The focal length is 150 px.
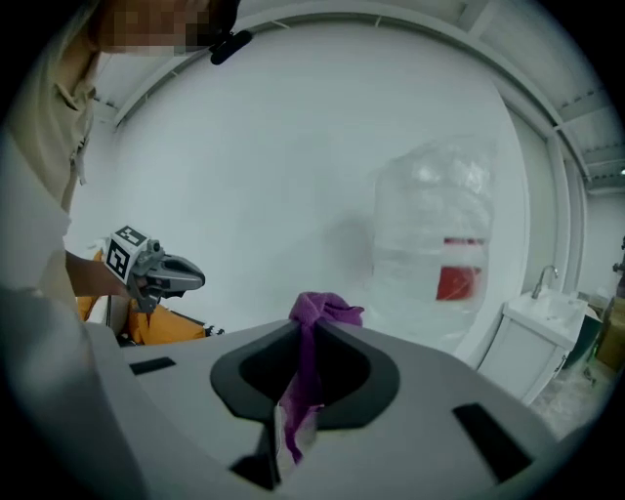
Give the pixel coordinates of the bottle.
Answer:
(443, 235)

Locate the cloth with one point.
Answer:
(315, 313)

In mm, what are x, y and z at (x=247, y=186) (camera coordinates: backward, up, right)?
(-585, 273, -289)

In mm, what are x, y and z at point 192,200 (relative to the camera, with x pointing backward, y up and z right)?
(-610, 244, -617)

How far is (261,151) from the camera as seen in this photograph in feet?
1.870

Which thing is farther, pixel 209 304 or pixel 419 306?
pixel 209 304

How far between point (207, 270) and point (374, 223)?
0.795 meters

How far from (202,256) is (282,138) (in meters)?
0.673

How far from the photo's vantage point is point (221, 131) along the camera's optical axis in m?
0.574

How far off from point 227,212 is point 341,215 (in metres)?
0.502

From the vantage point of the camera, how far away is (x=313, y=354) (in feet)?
0.321

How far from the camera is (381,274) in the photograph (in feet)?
1.831

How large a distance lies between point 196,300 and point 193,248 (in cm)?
28.2

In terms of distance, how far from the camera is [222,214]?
1.979 feet

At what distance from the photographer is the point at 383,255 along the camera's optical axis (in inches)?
21.82

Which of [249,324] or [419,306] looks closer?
[419,306]

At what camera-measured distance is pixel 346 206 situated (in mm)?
563

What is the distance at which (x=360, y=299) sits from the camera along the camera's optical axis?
576mm
